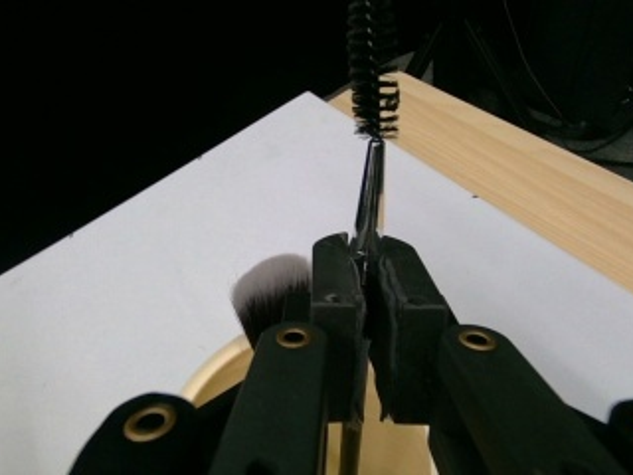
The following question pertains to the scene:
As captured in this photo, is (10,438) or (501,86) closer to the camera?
(10,438)

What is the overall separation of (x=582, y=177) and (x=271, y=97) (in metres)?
0.718

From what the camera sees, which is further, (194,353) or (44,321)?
(44,321)

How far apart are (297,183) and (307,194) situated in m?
0.016

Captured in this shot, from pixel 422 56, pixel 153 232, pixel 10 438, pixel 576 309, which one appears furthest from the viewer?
pixel 422 56

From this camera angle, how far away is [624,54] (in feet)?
3.336

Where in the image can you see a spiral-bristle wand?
(370, 149)

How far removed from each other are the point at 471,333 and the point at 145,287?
278 mm

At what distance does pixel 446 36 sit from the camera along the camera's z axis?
3.994ft

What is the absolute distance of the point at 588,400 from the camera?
0.673ft

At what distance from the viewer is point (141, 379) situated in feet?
0.857

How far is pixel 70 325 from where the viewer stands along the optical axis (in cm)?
29.7

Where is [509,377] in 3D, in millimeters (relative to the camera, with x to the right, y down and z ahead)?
(27, 20, 60)

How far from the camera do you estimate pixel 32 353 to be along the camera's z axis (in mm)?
289

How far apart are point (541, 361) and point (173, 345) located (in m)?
0.213

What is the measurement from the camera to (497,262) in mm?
262

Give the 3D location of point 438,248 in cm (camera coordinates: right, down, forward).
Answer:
(7.8, 0.7, 27.6)

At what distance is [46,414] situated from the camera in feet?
0.850
